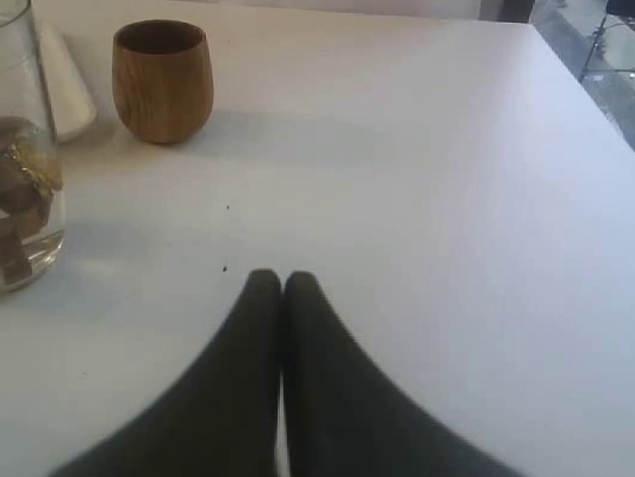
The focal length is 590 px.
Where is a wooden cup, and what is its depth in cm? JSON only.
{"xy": [162, 62], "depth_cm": 41.2}
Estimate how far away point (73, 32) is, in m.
0.636
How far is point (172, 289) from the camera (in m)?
0.341
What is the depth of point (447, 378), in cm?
29.9
